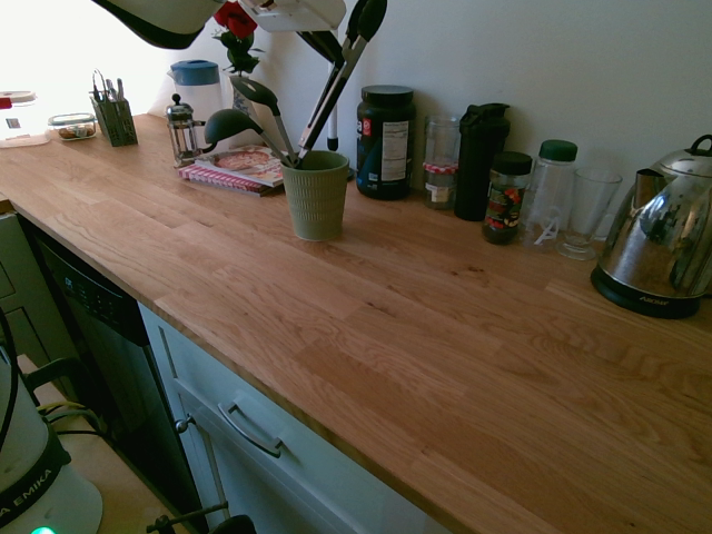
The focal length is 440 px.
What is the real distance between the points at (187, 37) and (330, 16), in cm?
18.9
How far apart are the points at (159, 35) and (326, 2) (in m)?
0.22
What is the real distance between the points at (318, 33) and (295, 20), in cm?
4.6
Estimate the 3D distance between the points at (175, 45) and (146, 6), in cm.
5.1
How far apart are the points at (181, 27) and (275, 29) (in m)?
0.22
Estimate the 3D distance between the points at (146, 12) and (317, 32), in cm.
25.9
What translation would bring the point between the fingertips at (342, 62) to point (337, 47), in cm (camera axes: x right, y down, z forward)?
-0.6, -1.2, -2.9
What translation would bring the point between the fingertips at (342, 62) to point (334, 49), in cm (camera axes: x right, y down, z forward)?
-1.2, -0.6, -3.2
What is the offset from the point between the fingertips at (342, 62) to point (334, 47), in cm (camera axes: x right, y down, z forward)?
-1.1, -0.9, -3.4
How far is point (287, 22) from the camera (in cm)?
65.6
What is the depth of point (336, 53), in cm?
71.2
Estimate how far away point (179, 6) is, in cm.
49.4
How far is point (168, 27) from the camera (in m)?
0.51
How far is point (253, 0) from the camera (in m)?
0.59
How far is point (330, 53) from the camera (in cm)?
70.3
